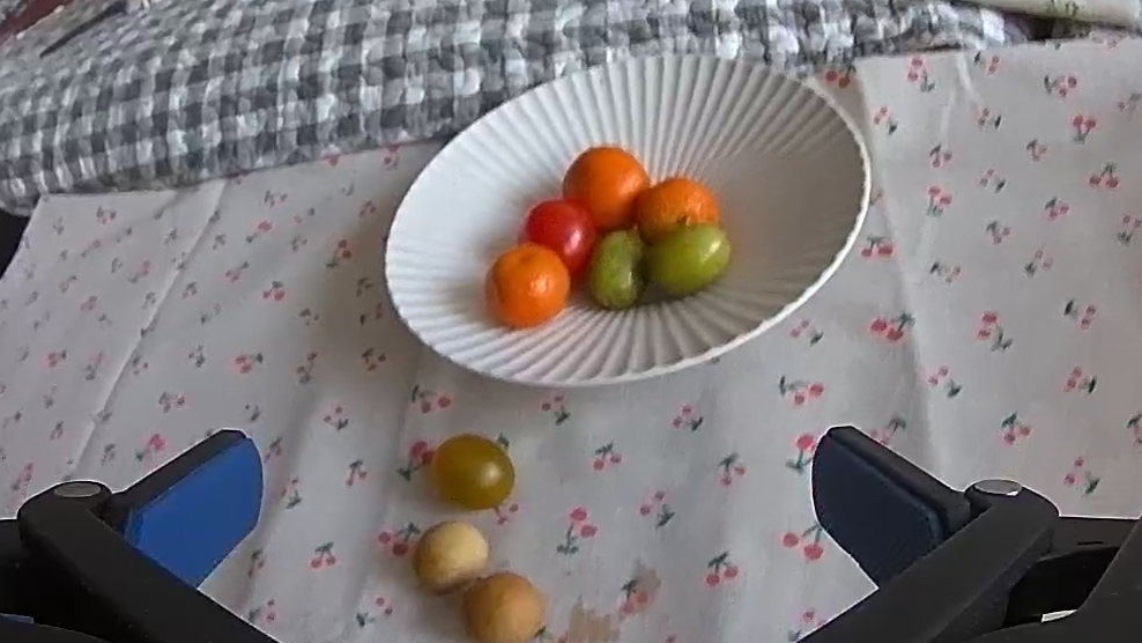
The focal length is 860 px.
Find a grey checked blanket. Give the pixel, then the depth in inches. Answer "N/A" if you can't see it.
column 363, row 9, 21.9 in
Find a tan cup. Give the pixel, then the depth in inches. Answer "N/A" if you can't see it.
N/A
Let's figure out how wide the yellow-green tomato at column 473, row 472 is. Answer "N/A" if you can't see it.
1.2 in
